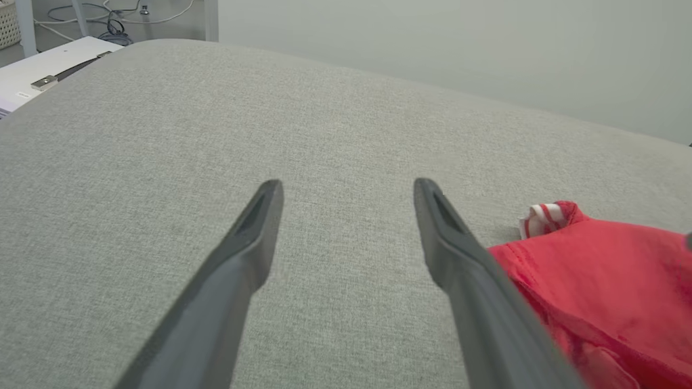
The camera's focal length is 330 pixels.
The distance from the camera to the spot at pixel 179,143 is 28 cm.
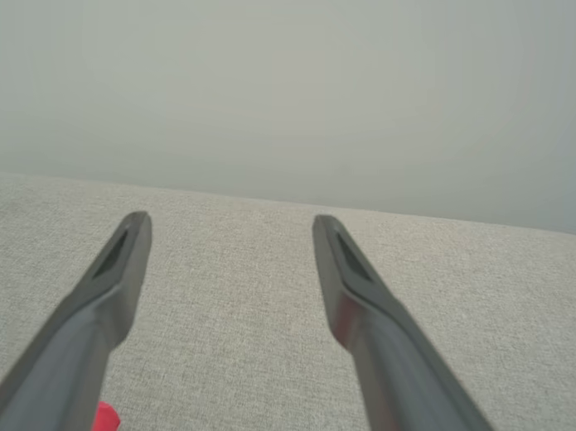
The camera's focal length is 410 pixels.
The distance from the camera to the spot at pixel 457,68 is 58 cm.
